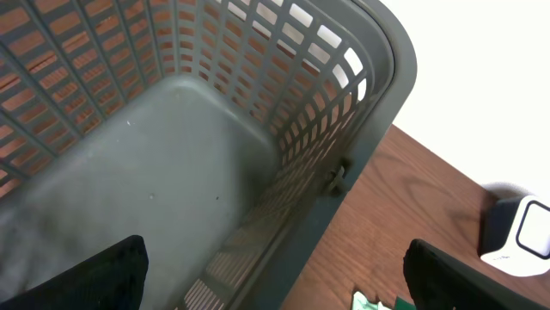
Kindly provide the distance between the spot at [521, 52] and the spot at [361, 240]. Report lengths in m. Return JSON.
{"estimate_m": 0.347}
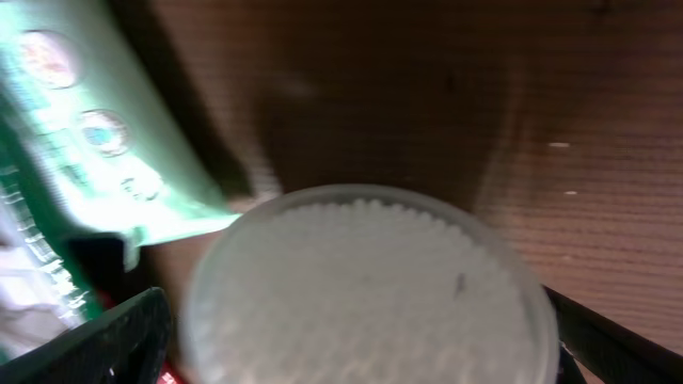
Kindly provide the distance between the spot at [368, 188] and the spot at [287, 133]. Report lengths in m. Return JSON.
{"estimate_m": 0.032}
